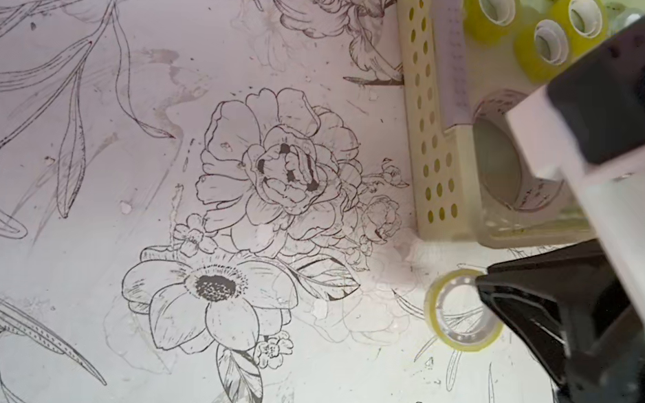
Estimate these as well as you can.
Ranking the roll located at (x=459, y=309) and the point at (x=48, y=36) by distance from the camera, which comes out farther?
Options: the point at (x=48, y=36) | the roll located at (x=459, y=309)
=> the roll located at (x=459, y=309)
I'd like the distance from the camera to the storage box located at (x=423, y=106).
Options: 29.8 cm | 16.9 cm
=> 29.8 cm
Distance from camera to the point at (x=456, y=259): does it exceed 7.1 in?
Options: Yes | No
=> Yes
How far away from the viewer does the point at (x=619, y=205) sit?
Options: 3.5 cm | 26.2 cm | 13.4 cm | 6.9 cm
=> 13.4 cm
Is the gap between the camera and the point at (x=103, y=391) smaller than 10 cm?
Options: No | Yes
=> No
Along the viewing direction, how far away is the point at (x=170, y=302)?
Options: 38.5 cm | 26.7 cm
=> 26.7 cm
